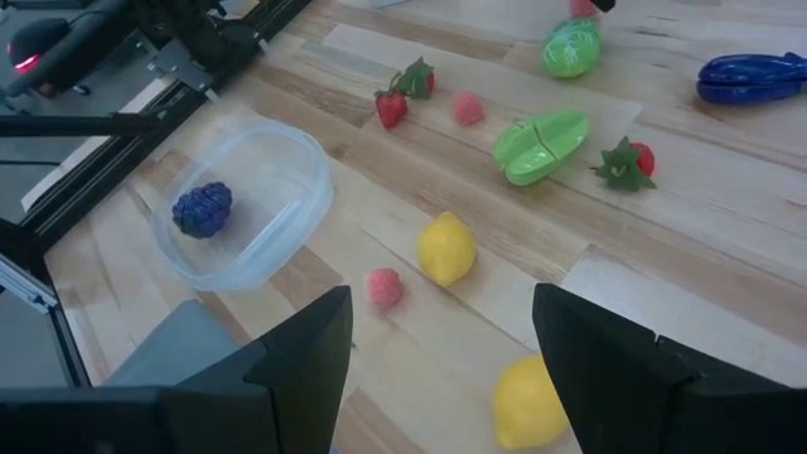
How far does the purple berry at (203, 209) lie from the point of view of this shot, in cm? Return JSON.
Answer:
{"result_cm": 40.0}
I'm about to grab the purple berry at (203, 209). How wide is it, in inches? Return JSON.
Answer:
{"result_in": 2.4}
